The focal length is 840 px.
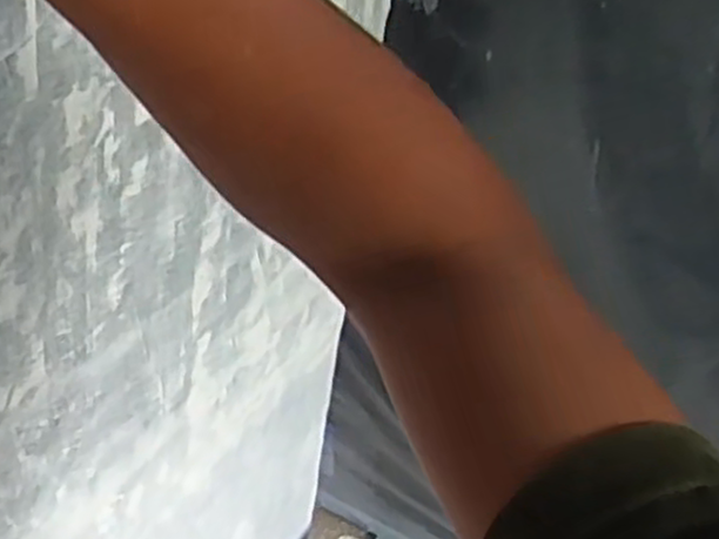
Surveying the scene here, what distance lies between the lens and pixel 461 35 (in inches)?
36.42

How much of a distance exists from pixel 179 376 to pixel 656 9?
51.1 centimetres

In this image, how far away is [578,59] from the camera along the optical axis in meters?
0.872

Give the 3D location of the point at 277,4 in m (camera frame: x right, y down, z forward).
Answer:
(-0.029, -0.085, 0.283)

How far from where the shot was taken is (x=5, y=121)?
17.55 inches

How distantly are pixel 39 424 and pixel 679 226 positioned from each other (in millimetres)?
656

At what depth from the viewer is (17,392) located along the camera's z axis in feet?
1.738

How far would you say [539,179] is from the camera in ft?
3.198

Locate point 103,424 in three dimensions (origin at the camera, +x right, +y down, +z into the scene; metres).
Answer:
(-0.205, 0.124, 0.639)

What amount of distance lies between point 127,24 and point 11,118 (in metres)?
0.212

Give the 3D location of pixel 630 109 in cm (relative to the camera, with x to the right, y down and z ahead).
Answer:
(24.4, -14.5, 87.0)

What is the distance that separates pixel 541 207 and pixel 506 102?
0.408 feet

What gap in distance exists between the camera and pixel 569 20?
85.1cm

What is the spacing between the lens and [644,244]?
94.6 cm

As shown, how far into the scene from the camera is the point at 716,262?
0.914 meters

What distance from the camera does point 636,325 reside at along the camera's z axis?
1019 mm
